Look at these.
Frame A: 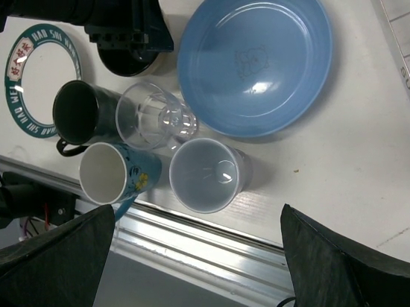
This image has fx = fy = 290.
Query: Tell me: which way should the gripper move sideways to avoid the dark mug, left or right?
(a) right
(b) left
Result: (a)
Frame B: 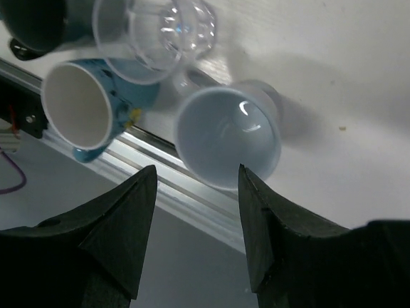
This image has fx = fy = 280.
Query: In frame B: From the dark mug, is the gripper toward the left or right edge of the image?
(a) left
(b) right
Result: (b)
